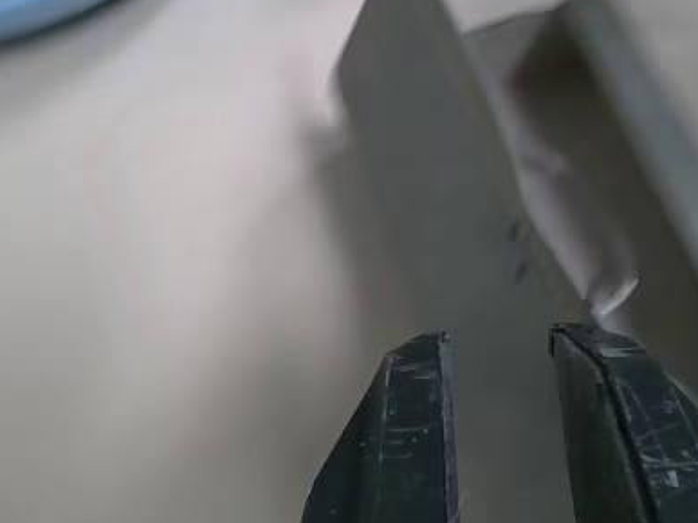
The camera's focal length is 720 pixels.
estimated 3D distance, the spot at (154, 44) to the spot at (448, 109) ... 9cm.
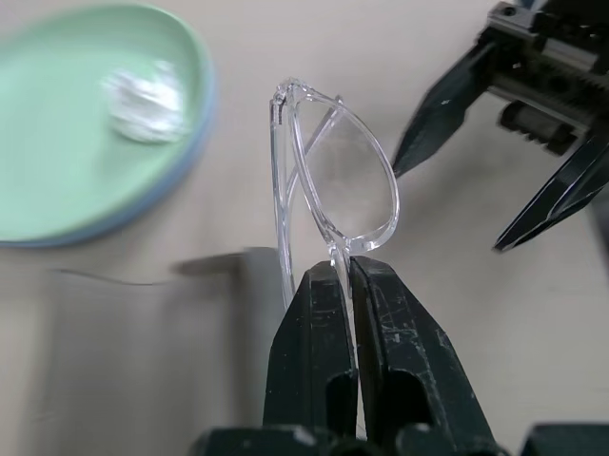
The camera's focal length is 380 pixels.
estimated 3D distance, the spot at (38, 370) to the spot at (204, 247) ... 10cm.
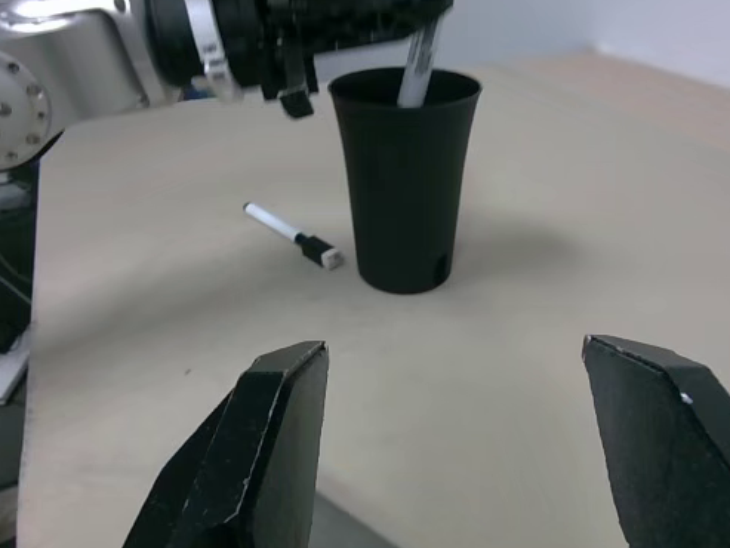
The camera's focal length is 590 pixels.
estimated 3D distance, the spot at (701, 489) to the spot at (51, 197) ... 47cm.
